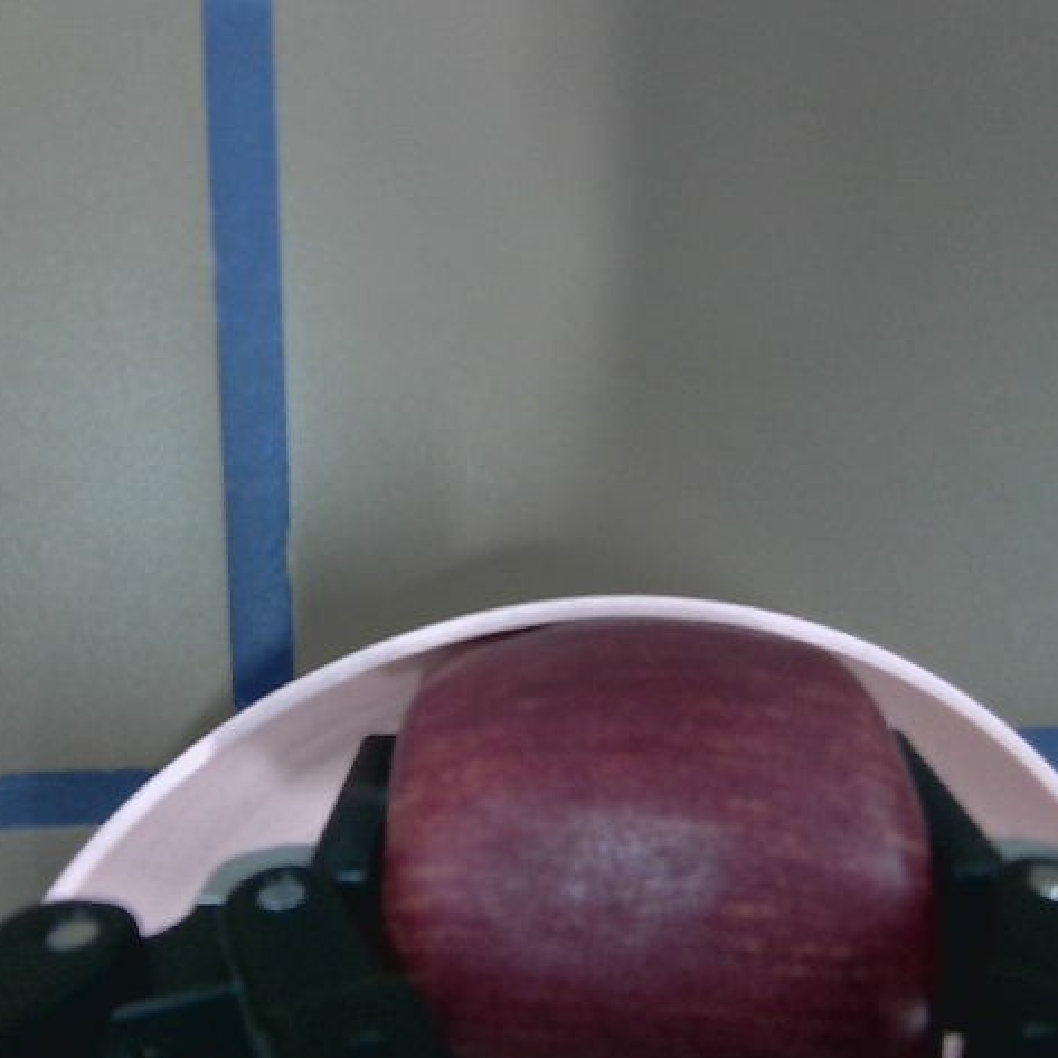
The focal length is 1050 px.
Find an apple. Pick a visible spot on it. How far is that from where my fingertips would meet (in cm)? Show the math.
Where the fingertips would meet: pixel (632, 787), depth ≈ 15.9 cm
Apple: pixel (656, 839), depth ≈ 11.4 cm
Ahead = object depth − fingertip depth = 11.4 − 15.9 = -4.5 cm
Right of the fingertips ≈ -0.1 cm
Down from the fingertips ≈ -0.5 cm
Distance = √(ahead² + right² + down²) = √((-4.5)² + (-0.1)² + (-0.5)²) = 4.5 cm
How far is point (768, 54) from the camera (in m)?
0.161
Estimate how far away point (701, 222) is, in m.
0.165
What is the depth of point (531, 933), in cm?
11.1
